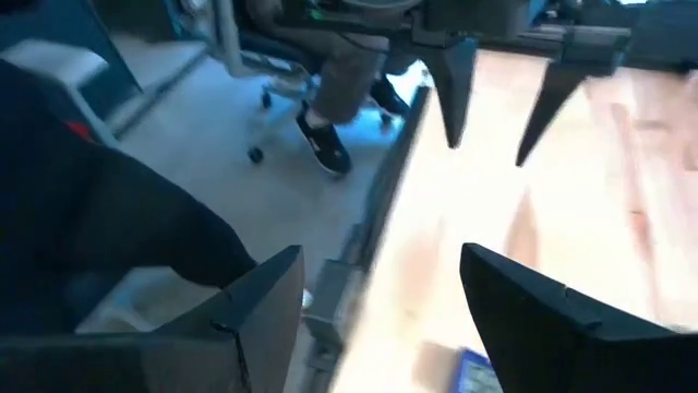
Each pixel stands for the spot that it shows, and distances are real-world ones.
what is distance between the point at (489, 239) and the point at (580, 234)
The straight-line distance between the point at (489, 239) and the point at (580, 234) is 8.2 centimetres.
Please tell me the depth of the point at (250, 39) as seen from the camera.
The point at (250, 39) lies at roughly 115.2 centimetres from the camera.
Does the point at (288, 61) sit beyond the 200 centimetres mark from the camera?
no
Checking: how far is the point at (288, 61) from the point at (250, 39)?
The straight-line distance between the point at (288, 61) and the point at (250, 39) is 13.8 centimetres.
Is the point at (456, 46) nearer the camera than the point at (65, 20), or is it the reverse?
Out of the point at (456, 46) and the point at (65, 20), closest to the camera is the point at (456, 46).
i need the depth for the point at (580, 234)
The point at (580, 234) sits 31.4 centimetres from the camera.
